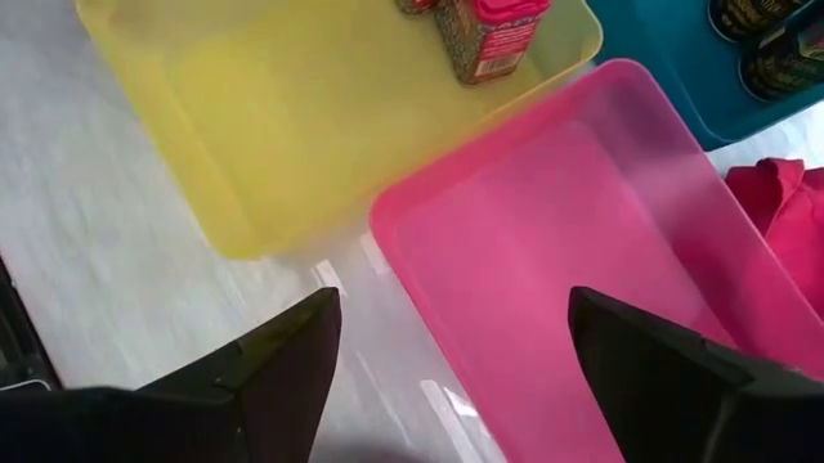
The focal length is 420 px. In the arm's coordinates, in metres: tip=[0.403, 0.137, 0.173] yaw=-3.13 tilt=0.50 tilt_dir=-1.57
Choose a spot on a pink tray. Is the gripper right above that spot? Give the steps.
Pink tray: at (581, 257)
Spot straight below the gripper: (431, 298)
Gap right in the picture ≈ 0.105 m
Gap up in the picture ≈ 0.028 m
Picture right, in the arm's axes = (cos(yaw), sin(yaw)) = (cos(-3.13), sin(-3.13)) = (-1.000, -0.012)
Picture up, in the arm's axes = (-sin(yaw), cos(yaw)) = (0.012, -1.000)
Move = gap right × picture right + gap up × picture up = 0.105 × (-1.000, -0.012) + 0.028 × (0.012, -1.000) = (-0.105, -0.029) m
Target = tip + move = (0.403, 0.137) + (-0.105, -0.029) = (0.298, 0.108) m
Distance to move = √((-0.105)² + (-0.029)²) = 0.109 m
Lined up (within 0.02 m)? 0.109 ≥ 0.02, so no
